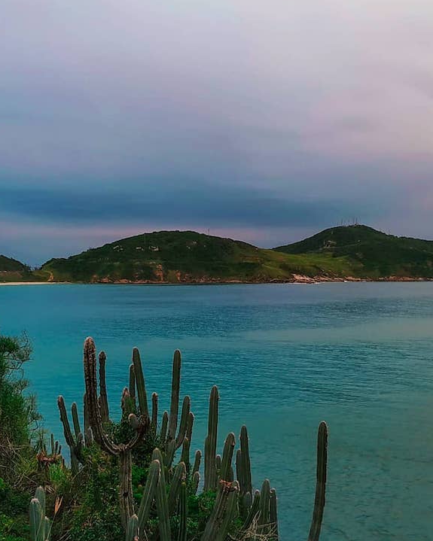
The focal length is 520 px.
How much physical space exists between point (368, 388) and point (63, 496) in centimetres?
2672

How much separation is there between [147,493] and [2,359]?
8.15 m

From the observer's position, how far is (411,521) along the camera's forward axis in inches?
568

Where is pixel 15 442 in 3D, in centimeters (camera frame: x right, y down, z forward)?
(-449, 388, 1154)

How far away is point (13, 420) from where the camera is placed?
1211 cm

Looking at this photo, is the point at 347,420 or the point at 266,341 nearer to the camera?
the point at 347,420

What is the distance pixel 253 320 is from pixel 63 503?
70.5m

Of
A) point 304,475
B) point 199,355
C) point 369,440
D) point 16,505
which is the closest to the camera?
point 16,505

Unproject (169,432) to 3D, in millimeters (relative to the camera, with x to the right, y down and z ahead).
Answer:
(-973, 3343, 10555)

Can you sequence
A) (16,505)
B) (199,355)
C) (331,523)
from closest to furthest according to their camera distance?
1. (16,505)
2. (331,523)
3. (199,355)

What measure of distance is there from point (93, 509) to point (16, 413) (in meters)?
5.75

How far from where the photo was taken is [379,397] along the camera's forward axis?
2982cm

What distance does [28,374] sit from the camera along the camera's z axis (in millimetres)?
38520

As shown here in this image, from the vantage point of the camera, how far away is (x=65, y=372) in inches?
1531

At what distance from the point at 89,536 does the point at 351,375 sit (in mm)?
32467

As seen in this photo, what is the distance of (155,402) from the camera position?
10809mm

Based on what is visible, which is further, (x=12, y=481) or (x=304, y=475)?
(x=304, y=475)

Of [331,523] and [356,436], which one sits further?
[356,436]

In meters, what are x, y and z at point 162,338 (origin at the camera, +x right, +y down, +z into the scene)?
(-5.94, 7.64, 56.99)

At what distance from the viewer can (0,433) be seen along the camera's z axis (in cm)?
1114

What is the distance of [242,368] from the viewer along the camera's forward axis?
3999 centimetres

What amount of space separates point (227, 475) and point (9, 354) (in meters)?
8.68

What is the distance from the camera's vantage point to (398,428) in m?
23.6
